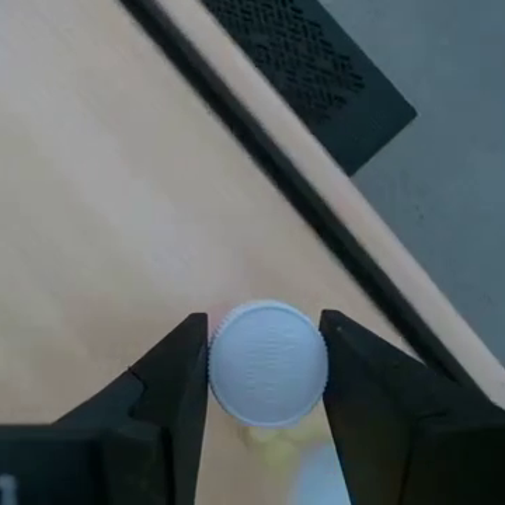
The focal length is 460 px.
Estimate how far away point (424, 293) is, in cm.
21.1
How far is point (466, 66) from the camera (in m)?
1.204
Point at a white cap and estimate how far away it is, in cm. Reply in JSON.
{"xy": [268, 359], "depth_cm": 9.3}
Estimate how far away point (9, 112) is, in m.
0.162
